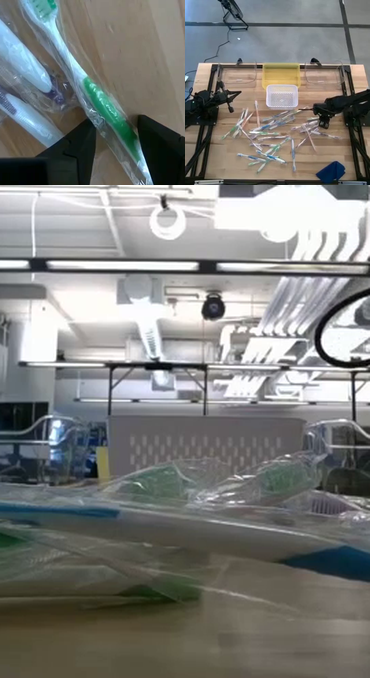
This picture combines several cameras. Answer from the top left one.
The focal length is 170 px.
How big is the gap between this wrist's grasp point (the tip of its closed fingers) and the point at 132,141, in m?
0.015

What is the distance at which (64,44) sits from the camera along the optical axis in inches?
3.69

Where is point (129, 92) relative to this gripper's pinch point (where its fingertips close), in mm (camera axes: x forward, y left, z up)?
(-9, -3, 18)

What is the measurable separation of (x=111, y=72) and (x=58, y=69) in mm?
30

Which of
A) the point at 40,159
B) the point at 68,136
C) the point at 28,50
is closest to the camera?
the point at 40,159

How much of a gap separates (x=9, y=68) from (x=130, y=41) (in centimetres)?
7.0

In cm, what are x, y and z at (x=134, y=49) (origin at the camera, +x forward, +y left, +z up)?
(9.2, -2.4, 2.4)

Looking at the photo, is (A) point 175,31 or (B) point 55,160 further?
(A) point 175,31

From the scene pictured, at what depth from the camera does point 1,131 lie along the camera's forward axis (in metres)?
0.108

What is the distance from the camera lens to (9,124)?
0.107 meters

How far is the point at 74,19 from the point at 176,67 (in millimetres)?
63

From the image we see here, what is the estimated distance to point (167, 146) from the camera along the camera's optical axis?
2.57 inches

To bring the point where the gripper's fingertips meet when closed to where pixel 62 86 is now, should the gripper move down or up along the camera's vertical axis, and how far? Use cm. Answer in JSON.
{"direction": "up", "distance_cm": 2.2}

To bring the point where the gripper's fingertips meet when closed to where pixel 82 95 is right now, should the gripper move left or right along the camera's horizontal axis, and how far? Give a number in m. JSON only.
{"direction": "left", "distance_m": 0.024}

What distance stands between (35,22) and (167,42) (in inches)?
2.88

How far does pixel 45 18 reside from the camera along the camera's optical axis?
91 millimetres

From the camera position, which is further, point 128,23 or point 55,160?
point 128,23

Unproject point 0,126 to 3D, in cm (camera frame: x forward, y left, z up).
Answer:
(10.8, 5.7, -2.1)

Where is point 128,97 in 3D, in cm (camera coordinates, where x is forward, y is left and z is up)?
(9.9, -2.2, -0.3)

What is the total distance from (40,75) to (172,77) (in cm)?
7.6

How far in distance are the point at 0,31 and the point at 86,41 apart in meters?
0.047

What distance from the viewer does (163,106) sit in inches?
3.91

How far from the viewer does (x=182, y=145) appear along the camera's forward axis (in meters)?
0.063

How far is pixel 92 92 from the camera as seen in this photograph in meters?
0.095

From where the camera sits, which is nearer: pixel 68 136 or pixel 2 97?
pixel 68 136

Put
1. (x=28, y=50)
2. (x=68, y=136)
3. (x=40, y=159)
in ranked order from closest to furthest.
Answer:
(x=40, y=159), (x=68, y=136), (x=28, y=50)

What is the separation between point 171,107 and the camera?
0.099m
